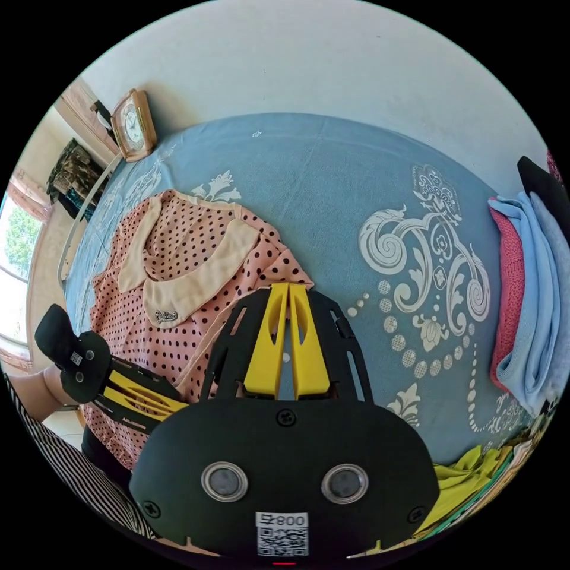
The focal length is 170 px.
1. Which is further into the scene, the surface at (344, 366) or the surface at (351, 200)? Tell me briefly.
That's the surface at (351, 200).
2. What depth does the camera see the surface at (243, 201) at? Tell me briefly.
Roughly 20.8 centimeters from the viewpoint.
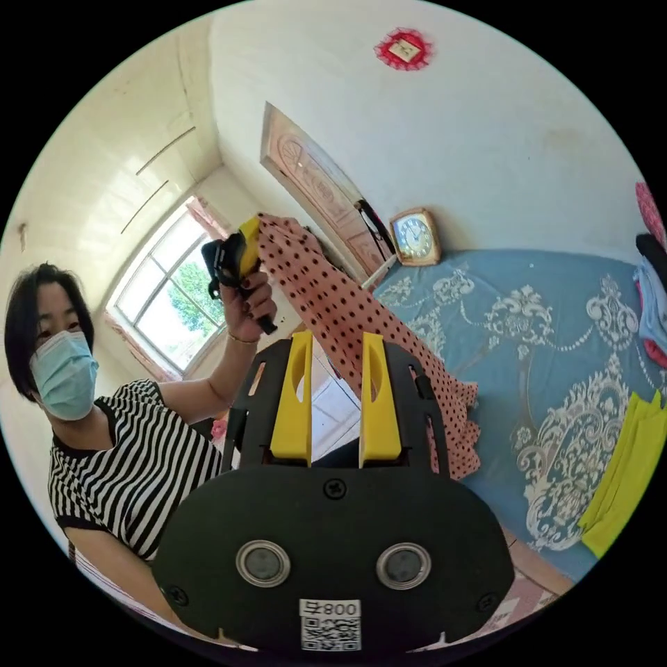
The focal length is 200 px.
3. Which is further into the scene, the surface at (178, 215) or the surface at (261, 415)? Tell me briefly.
That's the surface at (178, 215).
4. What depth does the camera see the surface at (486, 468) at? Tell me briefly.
Roughly 27.1 centimeters from the viewpoint.
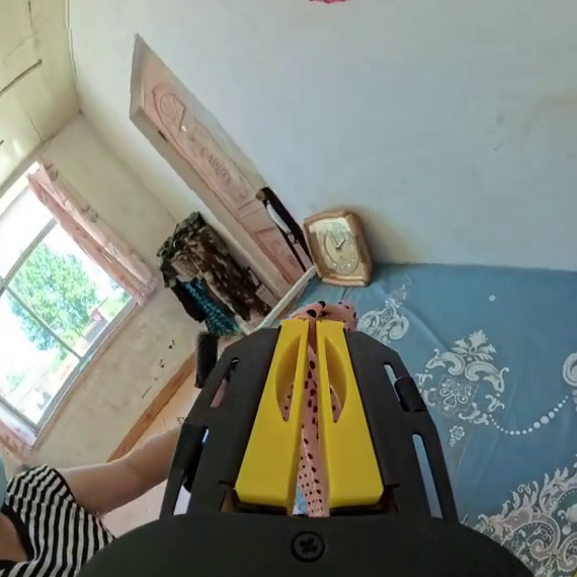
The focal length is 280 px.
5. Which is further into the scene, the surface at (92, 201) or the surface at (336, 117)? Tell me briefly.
That's the surface at (92, 201).
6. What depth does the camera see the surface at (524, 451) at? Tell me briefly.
Roughly 35.4 centimeters from the viewpoint.
